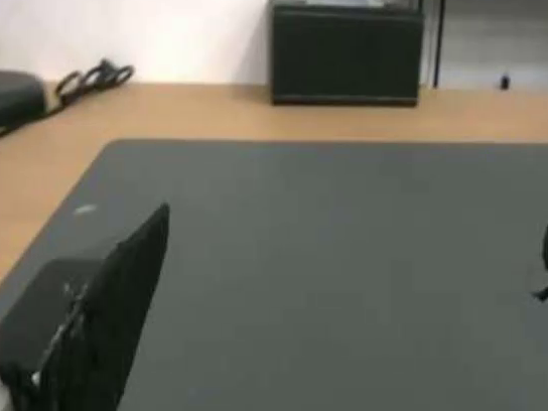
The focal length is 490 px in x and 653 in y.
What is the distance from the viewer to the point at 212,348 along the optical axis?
247 mm

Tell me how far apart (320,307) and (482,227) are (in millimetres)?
160

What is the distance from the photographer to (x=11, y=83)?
0.594 m

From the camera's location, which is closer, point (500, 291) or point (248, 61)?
point (500, 291)

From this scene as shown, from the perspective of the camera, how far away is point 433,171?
455mm

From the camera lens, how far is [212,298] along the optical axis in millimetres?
282

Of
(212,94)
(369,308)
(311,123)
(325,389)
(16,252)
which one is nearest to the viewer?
(325,389)

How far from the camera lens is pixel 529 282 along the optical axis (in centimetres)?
29.6

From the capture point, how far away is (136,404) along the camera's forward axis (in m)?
0.216

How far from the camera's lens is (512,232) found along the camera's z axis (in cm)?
35.3

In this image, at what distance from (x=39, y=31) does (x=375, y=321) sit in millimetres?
657

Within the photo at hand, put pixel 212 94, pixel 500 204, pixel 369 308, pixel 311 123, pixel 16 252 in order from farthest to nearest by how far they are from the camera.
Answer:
pixel 212 94 > pixel 311 123 > pixel 500 204 > pixel 16 252 > pixel 369 308

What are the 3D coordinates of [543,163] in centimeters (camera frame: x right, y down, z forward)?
(28.0, -3.3, 48.4)

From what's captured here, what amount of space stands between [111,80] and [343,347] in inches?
22.05

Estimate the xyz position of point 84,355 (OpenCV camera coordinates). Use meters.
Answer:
(-0.034, 0.020, 0.090)

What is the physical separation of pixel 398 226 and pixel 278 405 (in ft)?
0.595

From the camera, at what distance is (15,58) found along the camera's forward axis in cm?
74.6

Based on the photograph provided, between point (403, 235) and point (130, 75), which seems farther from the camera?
point (130, 75)

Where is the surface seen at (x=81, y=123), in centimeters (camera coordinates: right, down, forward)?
(-21.3, -6.9, 56.9)

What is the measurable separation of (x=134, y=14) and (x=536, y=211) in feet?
1.919

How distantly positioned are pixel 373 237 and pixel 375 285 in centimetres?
5.6

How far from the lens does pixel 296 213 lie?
375 millimetres
